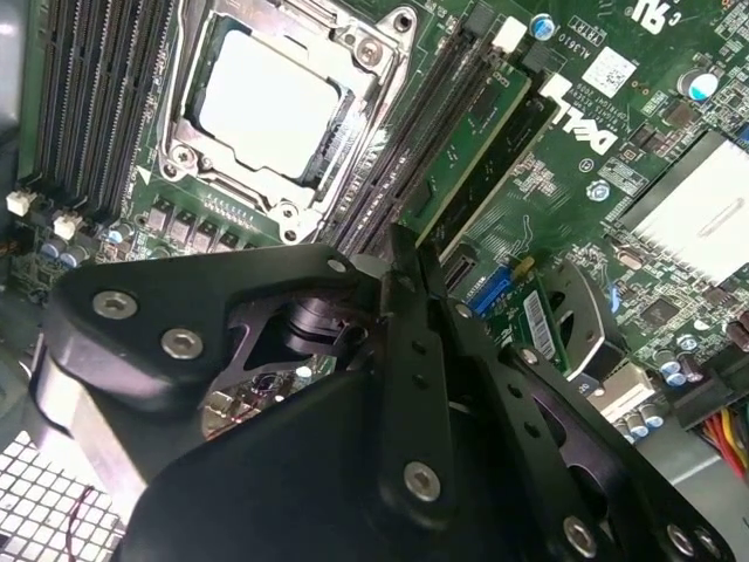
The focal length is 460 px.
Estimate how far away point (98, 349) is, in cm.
6.5
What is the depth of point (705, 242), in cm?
16.9
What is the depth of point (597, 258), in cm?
19.0
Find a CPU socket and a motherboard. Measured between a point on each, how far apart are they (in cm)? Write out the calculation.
CPU socket: at (282, 88), depth ≈ 16.1 cm
Motherboard: at (557, 143), depth ≈ 16.7 cm
Offset in the image plane ≈ 10.0 cm
Depth offset = 16.7 - 16.1 = 0.6 cm
Distance = √(offset in the image plane² + depth offset²) = √(10.0² + 0.6²) = 10.0 cm
